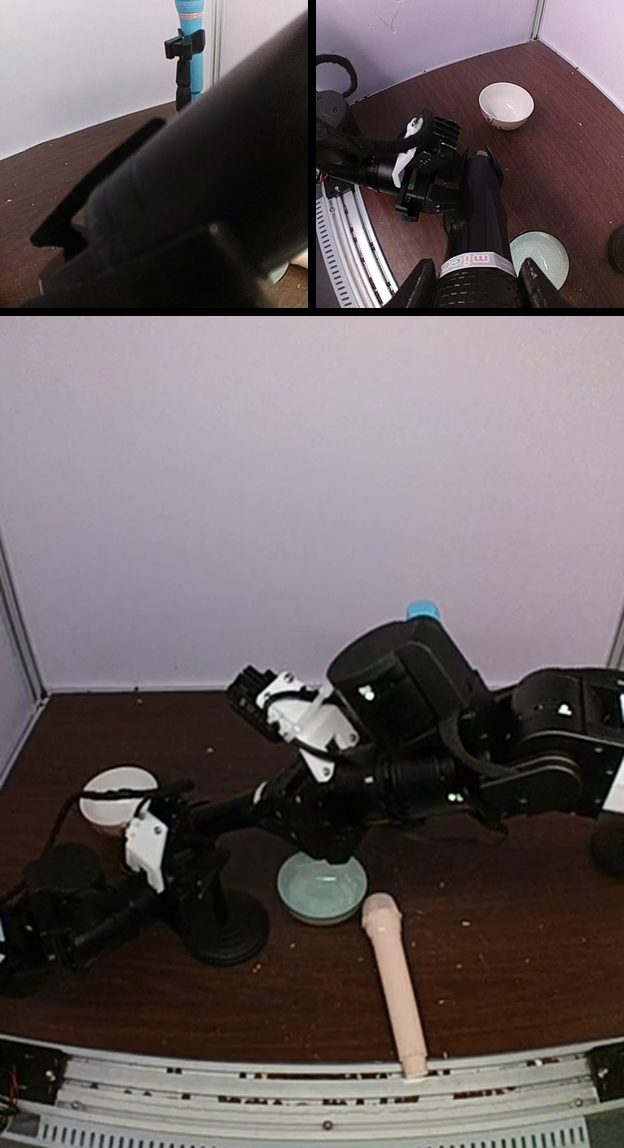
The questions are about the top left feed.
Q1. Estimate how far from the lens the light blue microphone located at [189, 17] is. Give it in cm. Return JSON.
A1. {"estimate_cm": 30.1}

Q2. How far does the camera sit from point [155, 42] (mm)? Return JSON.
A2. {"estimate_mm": 662}

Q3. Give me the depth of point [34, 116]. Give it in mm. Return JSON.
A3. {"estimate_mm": 526}

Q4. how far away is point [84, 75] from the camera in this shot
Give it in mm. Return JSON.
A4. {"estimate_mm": 571}

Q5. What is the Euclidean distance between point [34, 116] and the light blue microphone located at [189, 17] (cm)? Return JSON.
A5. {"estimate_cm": 42.6}

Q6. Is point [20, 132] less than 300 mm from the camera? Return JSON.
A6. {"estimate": false}

